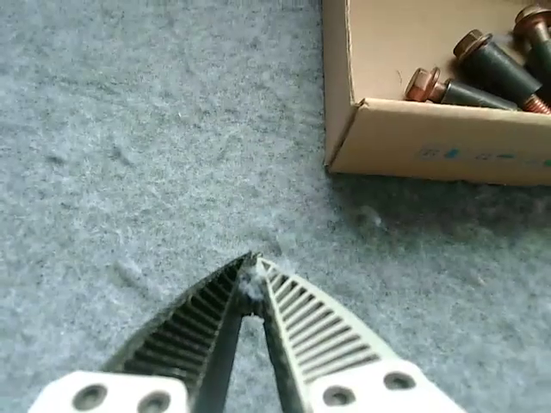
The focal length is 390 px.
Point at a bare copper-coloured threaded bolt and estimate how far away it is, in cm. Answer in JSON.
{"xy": [424, 88], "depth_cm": 18.4}
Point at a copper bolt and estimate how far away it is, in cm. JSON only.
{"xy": [532, 21], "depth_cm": 20.7}
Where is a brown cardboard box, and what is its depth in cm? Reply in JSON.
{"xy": [377, 40], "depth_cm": 21.3}
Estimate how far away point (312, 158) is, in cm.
18.7
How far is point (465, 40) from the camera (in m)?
0.20
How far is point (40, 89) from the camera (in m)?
0.19
